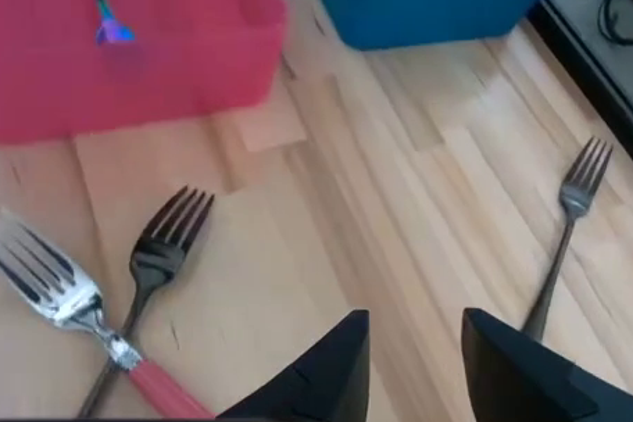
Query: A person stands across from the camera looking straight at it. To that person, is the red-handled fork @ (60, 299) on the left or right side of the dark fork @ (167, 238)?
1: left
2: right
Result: 2: right
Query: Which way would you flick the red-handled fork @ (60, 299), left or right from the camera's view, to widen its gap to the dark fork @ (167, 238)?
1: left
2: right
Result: 1: left
